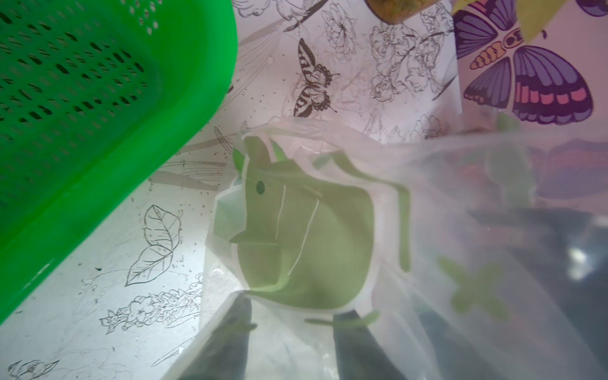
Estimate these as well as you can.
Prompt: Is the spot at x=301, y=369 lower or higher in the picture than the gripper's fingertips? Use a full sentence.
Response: The spot at x=301, y=369 is lower in the picture.

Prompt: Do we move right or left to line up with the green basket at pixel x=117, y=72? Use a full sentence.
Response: The green basket at pixel x=117, y=72 is positioned to the gripper's left.

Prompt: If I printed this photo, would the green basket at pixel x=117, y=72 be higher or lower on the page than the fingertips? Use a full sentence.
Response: The green basket at pixel x=117, y=72 is higher in the photo.

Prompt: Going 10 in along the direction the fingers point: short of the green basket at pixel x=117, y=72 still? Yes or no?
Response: no

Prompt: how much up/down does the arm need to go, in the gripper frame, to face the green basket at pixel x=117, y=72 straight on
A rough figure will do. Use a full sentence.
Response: Relative to where the jaws point in the wrist view, the green basket at pixel x=117, y=72 is 3 in up.

